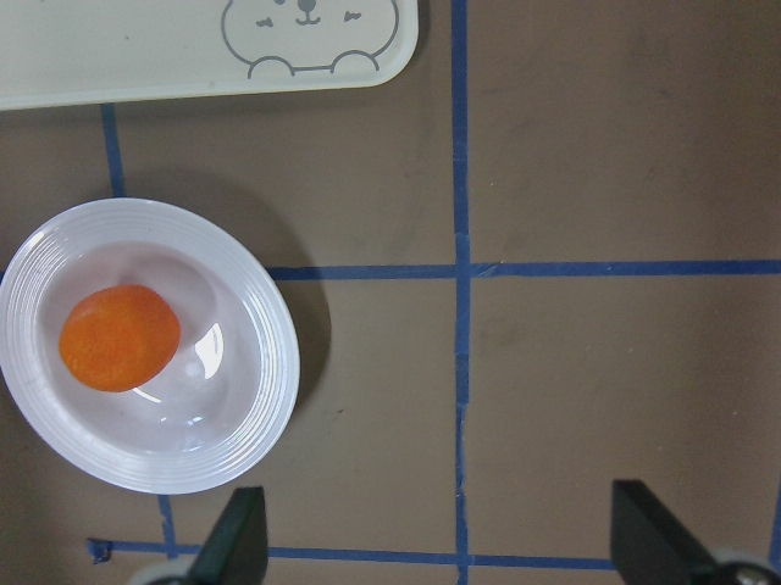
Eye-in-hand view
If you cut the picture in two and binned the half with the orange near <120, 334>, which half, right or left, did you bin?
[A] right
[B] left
[B] left
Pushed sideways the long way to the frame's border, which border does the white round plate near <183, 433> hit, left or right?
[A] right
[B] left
[A] right
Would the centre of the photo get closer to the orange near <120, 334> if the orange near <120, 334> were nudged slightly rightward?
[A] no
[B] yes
[B] yes
